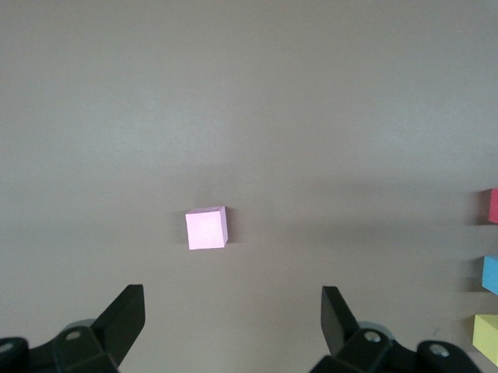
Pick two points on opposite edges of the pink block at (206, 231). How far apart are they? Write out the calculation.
Real size ≈ 6.7 cm
Endpoints: (205, 208), (208, 248)
Size in pixels = √((208 − 205)² + (248 − 208)²) = 40 px
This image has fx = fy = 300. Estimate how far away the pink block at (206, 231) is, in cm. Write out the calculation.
Distance from the camera = focal length × real size / size in pixels = 300 × 6.7 / 40 = 50.2 cm
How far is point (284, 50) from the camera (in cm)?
52.7
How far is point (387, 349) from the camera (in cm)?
9.9
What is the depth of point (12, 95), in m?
0.552
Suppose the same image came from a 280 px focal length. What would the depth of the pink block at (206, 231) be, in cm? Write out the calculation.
Distance from the camera = focal length × real size / size in pixels = 280 × 6.7 / 40 = 46.9 cm
